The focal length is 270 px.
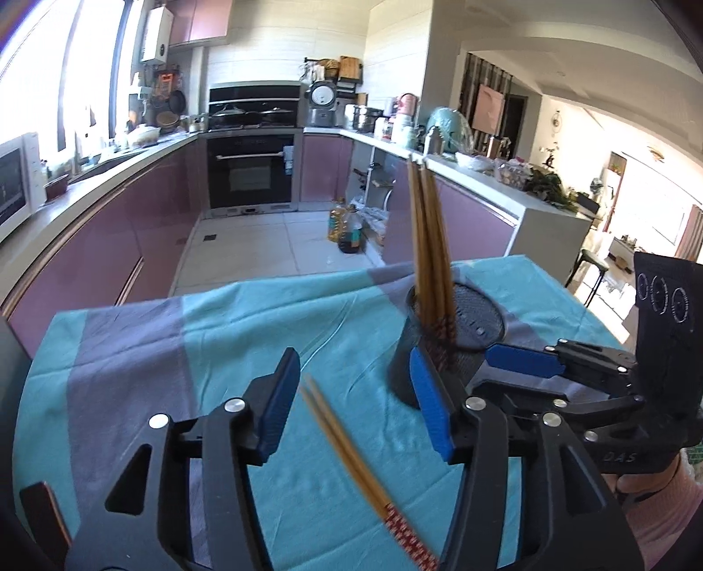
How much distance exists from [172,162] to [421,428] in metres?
1.714

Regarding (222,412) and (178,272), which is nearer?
(222,412)

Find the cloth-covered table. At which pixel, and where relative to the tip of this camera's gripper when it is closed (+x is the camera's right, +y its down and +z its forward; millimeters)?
(132, 352), offset (-247, 41, 90)

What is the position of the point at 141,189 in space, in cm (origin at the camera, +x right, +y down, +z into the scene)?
(-88.0, -39.7, 81.3)

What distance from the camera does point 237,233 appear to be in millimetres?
1938

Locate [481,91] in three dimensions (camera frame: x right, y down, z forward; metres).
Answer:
(1.638, -2.488, 2.527)

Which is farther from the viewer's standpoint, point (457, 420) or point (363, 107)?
point (363, 107)

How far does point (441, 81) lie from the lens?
1.392 m

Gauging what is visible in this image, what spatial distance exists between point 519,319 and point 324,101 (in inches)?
98.71

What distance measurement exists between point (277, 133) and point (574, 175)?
495.1 cm

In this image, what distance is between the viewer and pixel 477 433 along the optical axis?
6.5 centimetres

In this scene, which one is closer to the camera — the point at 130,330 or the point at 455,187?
the point at 130,330

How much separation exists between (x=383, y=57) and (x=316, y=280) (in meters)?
2.437

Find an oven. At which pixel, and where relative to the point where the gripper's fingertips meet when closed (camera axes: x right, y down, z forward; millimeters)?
[251,171], offset (-858, -976, 1877)

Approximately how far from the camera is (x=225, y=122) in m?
1.781

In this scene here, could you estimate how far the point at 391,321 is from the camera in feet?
1.092

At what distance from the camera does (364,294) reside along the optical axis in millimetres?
362

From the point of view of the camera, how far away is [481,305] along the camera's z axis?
0.234m

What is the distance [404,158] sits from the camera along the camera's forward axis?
126.7 centimetres
